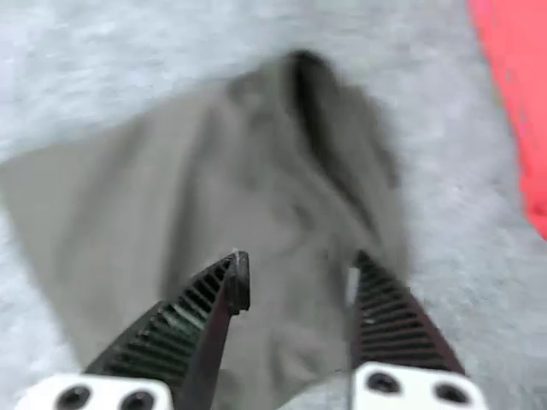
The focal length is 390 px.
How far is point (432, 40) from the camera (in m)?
0.211
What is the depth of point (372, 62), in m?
0.209
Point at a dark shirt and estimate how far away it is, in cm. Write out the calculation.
Location: (257, 196)
Endpoints: (57, 316), (398, 184)
Span in pixels = sqrt((398 - 57)**2 + (316 - 184)**2) = 366 px
Actual span ~ 19.4 cm
Depth = focal length * actual span / span in pixels = 390 * 19.4 / 366 = 20.7 cm
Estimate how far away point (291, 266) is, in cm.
20.9
